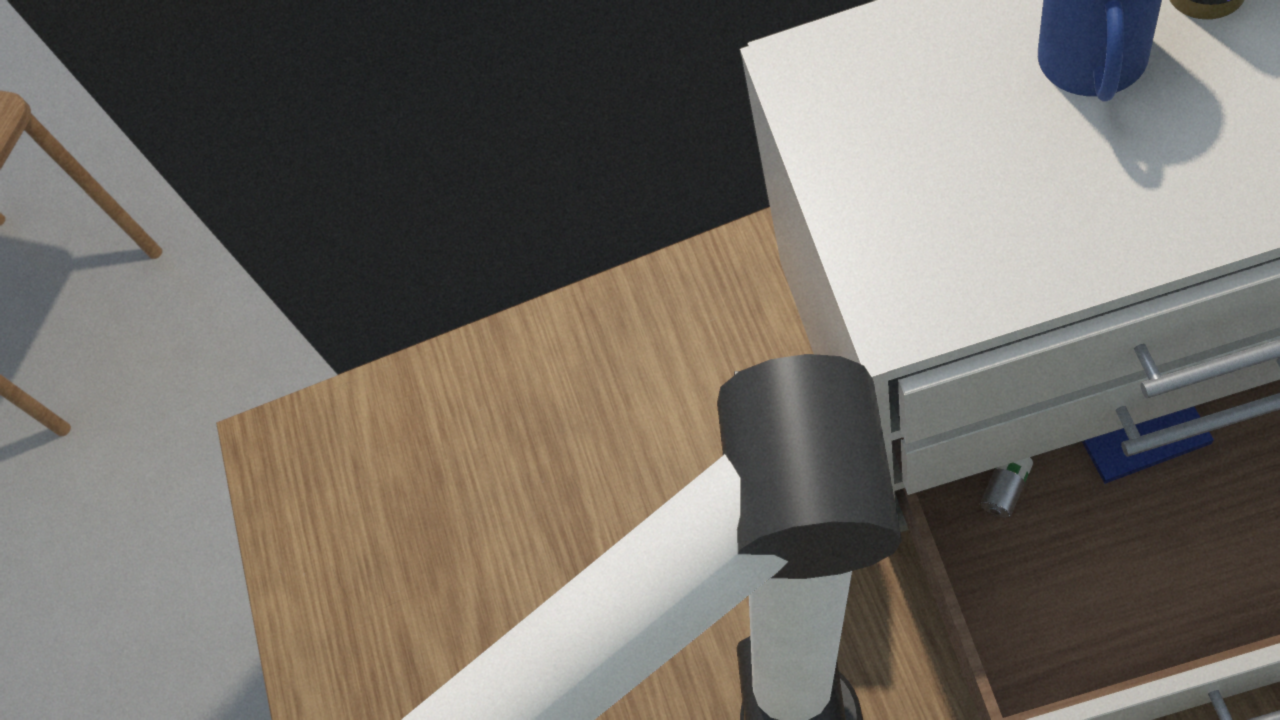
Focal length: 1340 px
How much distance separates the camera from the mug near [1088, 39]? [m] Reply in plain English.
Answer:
Its depth is about 0.858 meters.
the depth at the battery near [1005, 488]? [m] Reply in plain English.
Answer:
Somewhere near 1.068 meters.
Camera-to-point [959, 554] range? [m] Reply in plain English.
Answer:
Around 1.078 meters.
